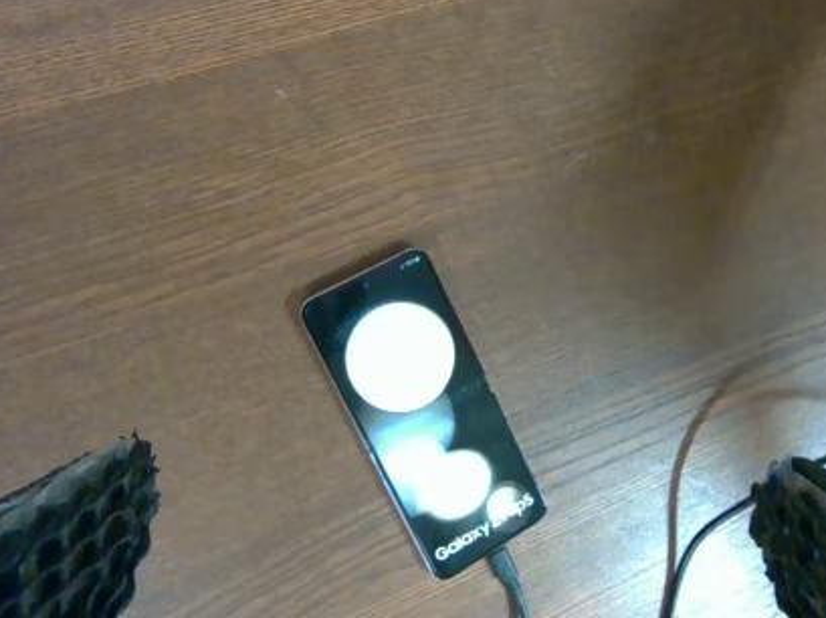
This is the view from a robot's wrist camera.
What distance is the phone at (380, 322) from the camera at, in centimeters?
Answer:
About 33.2cm.
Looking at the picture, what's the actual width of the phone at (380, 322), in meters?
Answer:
About 0.070m.
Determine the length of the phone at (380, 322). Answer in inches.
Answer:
About 6.4in.
